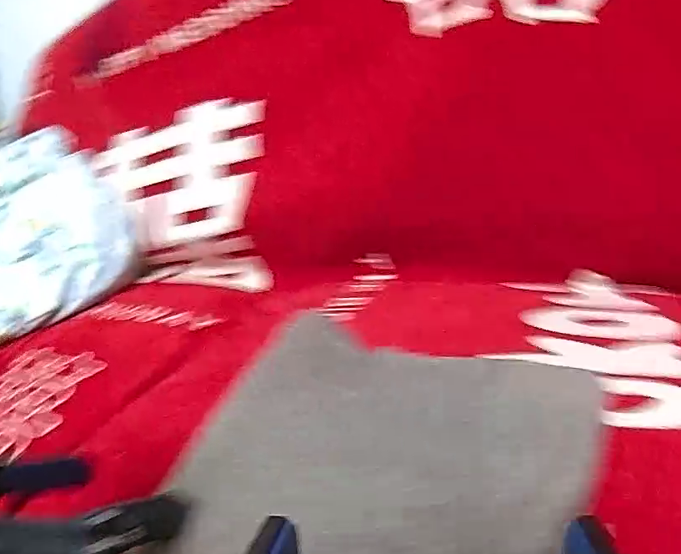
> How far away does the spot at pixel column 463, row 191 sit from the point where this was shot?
Approx. 515mm.
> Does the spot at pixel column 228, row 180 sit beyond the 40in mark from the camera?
Nope.
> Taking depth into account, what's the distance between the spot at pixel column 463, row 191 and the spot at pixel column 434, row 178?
Approx. 34mm.
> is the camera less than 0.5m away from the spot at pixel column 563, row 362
Yep.
